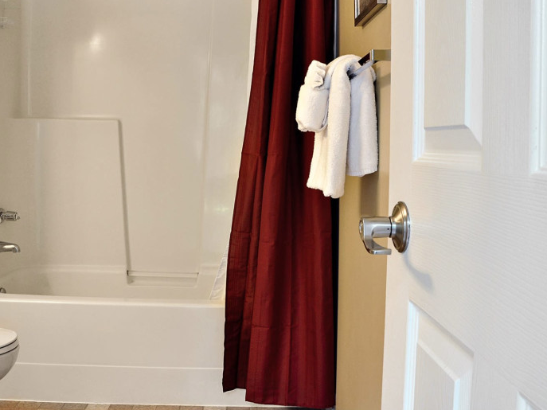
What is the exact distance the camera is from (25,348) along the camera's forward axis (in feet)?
8.36

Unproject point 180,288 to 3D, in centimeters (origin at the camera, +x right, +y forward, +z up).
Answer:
(-49, 327, -44)

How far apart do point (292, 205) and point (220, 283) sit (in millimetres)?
561

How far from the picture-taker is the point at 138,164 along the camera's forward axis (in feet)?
10.9

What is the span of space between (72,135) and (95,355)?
1264mm

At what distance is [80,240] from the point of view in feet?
10.7

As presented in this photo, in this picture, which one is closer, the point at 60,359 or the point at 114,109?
the point at 60,359

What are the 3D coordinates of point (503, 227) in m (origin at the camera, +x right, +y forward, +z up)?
(0.21, 0.57, -0.02)

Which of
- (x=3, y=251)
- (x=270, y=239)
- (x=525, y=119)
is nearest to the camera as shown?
(x=525, y=119)

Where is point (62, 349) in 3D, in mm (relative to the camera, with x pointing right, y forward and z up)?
(-876, 2548, -601)

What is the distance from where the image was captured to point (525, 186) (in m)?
0.53

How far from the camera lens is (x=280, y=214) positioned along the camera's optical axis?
2.26m

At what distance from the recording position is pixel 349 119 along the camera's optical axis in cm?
175

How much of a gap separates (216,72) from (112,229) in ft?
3.29

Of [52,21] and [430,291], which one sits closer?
[430,291]

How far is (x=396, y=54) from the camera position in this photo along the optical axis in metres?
0.93

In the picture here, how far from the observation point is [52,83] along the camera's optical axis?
331cm

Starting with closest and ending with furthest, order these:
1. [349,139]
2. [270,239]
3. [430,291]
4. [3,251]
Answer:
[430,291] → [349,139] → [270,239] → [3,251]

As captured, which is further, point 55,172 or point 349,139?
point 55,172

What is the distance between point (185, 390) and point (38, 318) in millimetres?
676

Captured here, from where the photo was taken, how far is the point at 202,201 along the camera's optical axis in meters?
3.28

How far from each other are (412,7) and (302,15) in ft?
4.99

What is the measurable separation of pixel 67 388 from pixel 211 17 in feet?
6.49
